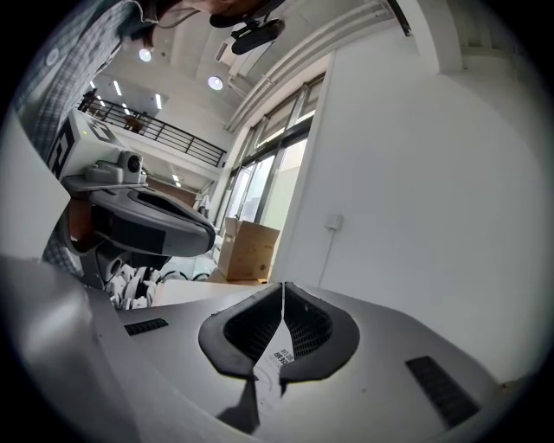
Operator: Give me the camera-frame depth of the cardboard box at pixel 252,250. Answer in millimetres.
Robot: Somewhere near 914 mm.
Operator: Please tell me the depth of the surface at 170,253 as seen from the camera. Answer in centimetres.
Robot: 8.9 cm from the camera.
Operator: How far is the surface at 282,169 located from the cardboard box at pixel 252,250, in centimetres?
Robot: The distance is about 138.2 cm.
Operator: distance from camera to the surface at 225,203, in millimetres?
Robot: Around 3446 mm.
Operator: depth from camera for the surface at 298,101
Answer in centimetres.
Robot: Close to 201.2 cm.
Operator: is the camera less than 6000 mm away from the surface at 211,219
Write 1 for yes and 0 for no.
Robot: 1
